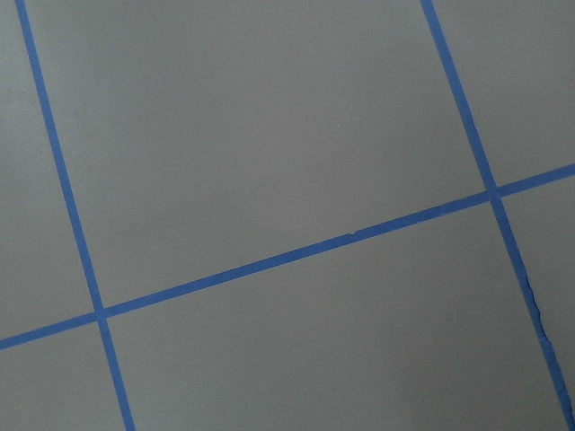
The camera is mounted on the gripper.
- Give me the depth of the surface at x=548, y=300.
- 37.7 centimetres
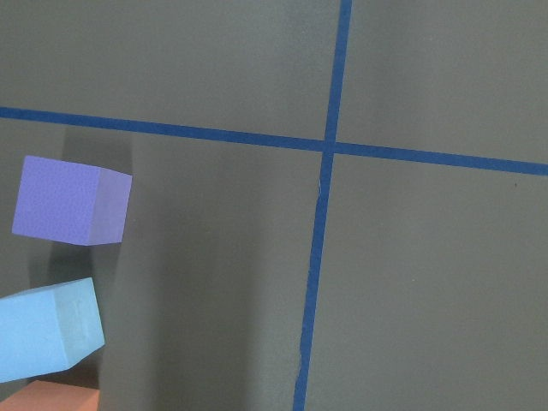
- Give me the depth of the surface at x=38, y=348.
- 29.5 centimetres
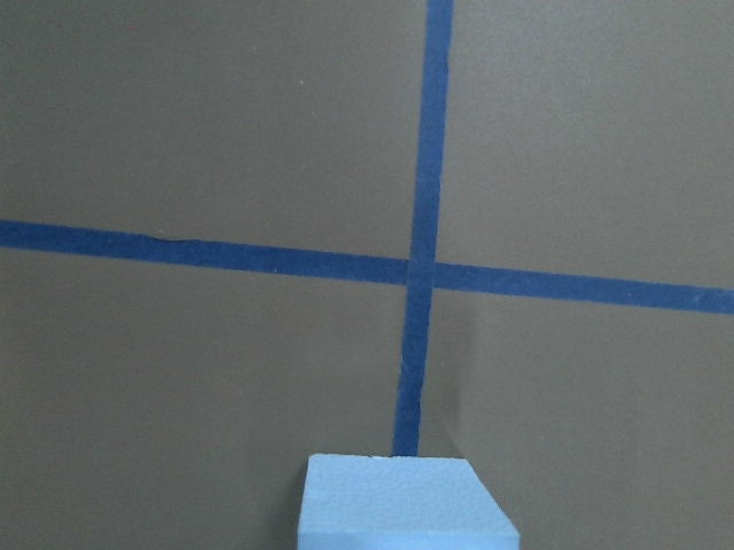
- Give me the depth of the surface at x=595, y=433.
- 20.3 centimetres
